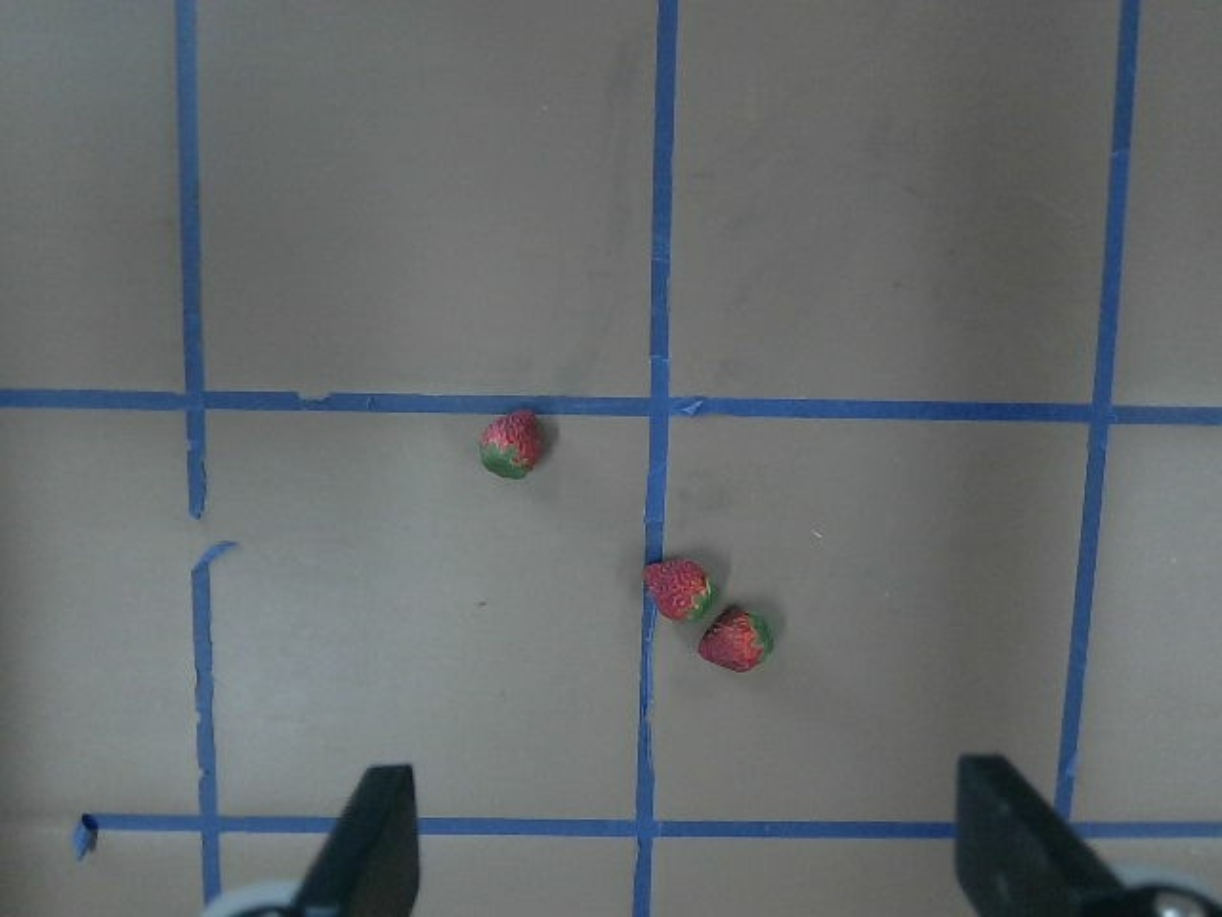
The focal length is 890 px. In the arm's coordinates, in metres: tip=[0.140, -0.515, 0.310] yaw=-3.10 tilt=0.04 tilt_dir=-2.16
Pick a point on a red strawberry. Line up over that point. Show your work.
Red strawberry: at (680, 587)
Where the gripper would land: (628, 527)
Error right in the picture ~ 0.026 m
Error up in the picture ~ -0.028 m
Picture right, in the arm's axes = (cos(yaw), sin(yaw)) = (cos(-3.10), sin(-3.10)) = (-0.999, -0.042)
Picture up, in the arm's axes = (-sin(yaw), cos(yaw)) = (0.042, -0.999)
Move = error right * picture right + error up * picture up = 0.026 * (-0.999, -0.042) + (-0.028) * (0.042, -0.999) = (-0.027, 0.027) m
Goal = tip + move = (0.140, -0.515) + (-0.027, 0.027) = (0.113, -0.488) m
Length of the move = sqrt((-0.027)**2 + 0.027**2) = 0.038 m
Lined up to begin with (within 0.02 m)? 0.038 >= 0.02, so no
